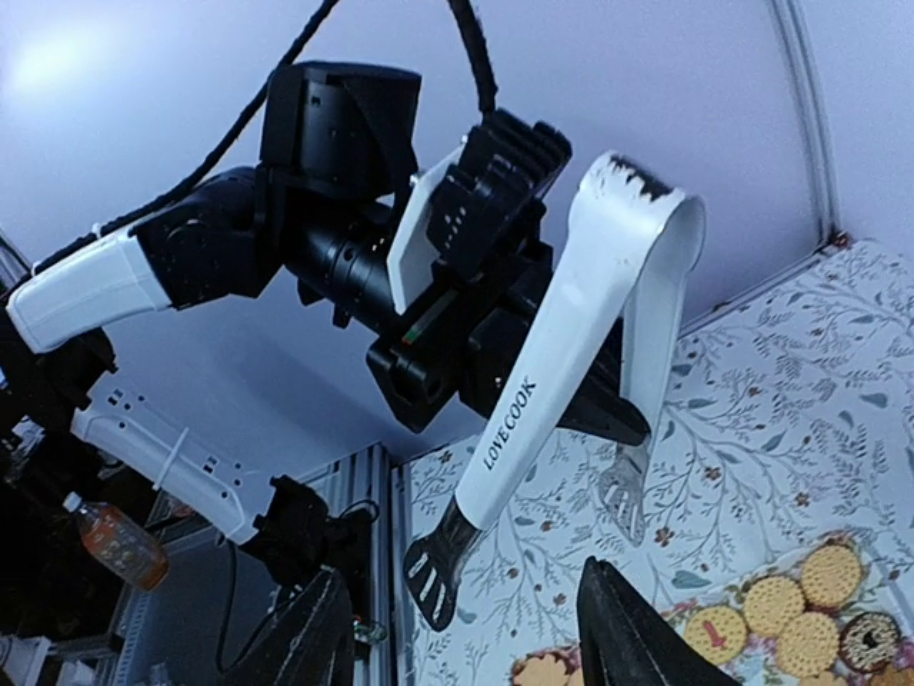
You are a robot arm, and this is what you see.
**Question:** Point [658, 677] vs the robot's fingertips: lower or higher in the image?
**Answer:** lower

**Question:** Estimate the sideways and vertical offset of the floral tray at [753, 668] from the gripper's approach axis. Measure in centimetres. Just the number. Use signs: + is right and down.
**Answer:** [21, 22]

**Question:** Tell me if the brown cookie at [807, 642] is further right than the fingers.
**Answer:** yes

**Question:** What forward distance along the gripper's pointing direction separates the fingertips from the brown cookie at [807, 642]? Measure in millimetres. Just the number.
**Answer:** 53

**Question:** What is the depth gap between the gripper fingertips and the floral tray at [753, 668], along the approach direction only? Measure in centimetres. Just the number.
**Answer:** 6

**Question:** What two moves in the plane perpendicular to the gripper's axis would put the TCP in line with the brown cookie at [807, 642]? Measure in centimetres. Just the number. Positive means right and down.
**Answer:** [23, 19]

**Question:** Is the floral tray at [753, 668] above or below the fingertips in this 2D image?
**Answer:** below

